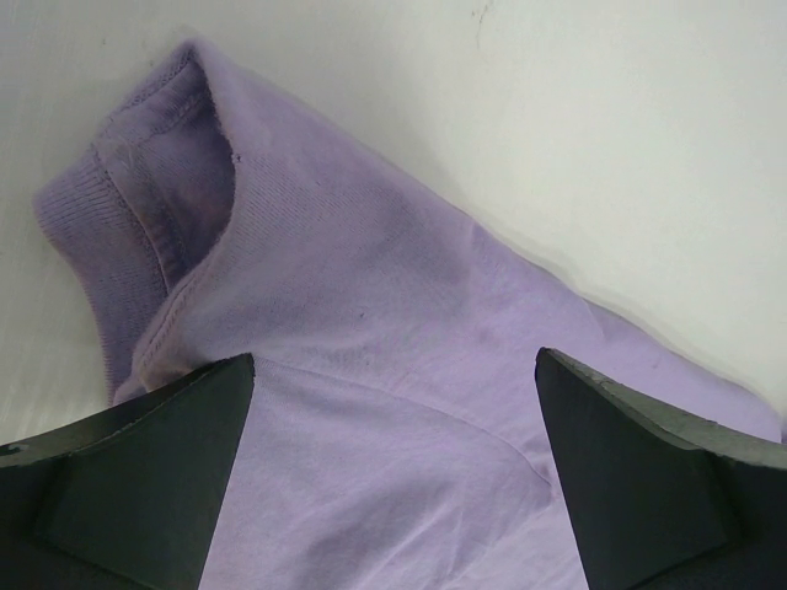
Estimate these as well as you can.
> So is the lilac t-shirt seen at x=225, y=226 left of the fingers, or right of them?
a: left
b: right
a
